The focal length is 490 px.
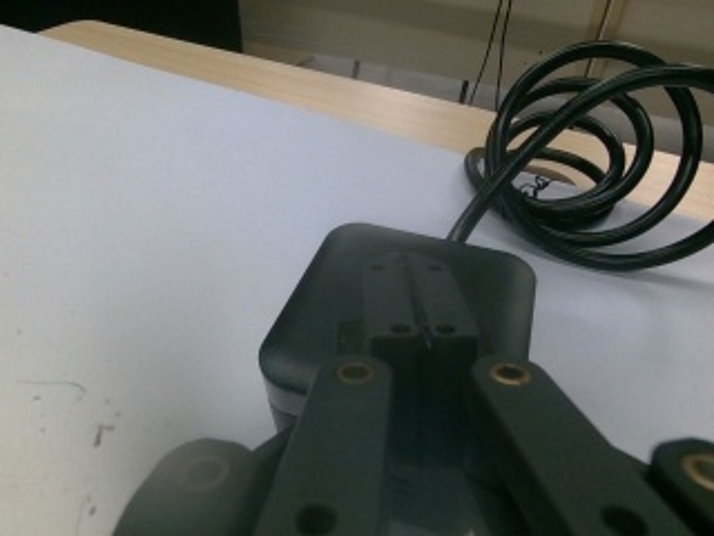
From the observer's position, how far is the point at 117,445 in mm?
156

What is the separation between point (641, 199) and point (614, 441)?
0.578ft

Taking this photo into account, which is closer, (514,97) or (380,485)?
(380,485)

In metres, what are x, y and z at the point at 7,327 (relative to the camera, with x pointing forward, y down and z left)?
(0.194, 0.024, 0.140)

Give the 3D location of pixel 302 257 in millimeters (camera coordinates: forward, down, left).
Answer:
(221, -5, 25)

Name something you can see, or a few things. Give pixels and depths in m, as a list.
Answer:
- coil [610,144]: 0.237 m
- adapter [322,291]: 0.124 m

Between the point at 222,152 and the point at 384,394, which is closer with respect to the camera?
the point at 384,394

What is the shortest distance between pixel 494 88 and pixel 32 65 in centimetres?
115.6

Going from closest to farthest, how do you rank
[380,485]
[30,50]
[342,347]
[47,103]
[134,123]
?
1. [380,485]
2. [342,347]
3. [134,123]
4. [47,103]
5. [30,50]

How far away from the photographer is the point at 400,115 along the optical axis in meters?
0.359

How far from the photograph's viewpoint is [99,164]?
0.282 metres

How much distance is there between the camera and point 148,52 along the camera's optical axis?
1.499 feet

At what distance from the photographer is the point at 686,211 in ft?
0.892

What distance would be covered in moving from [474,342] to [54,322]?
0.185 m

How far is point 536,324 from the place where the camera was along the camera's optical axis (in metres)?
0.192

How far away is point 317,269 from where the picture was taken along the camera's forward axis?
5.19 inches

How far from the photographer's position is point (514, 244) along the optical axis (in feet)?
0.740

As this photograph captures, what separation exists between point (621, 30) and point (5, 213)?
129.2 cm
